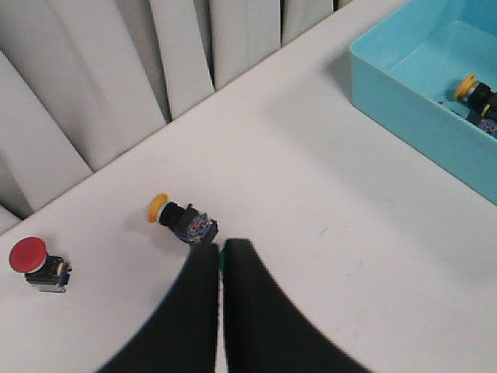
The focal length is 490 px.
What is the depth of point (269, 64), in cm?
70.4
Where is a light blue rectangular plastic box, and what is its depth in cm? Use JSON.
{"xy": [479, 21], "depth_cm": 67.3}
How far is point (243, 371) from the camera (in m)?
0.078
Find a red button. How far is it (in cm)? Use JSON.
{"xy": [28, 256], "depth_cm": 49.5}
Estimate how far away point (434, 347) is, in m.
0.465
